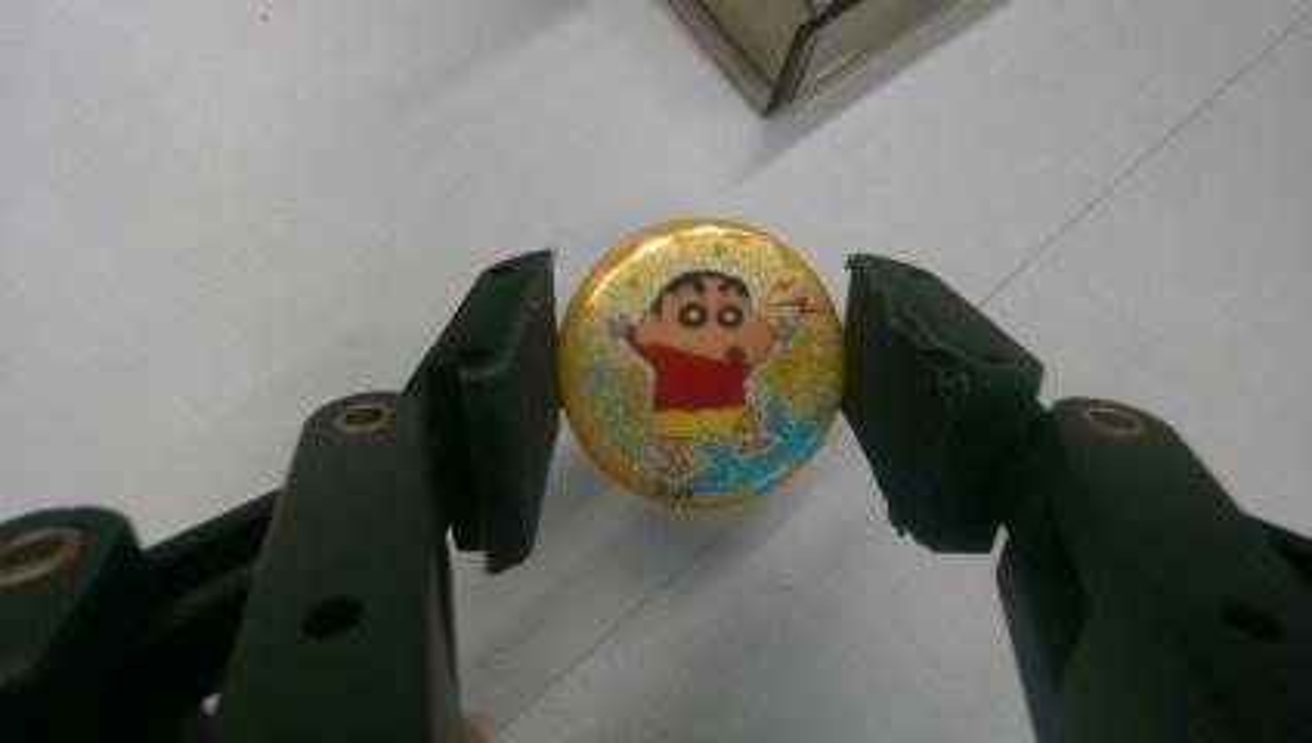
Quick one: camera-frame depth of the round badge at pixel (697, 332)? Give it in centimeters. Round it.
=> around 10 centimeters
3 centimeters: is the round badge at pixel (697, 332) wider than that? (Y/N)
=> Y
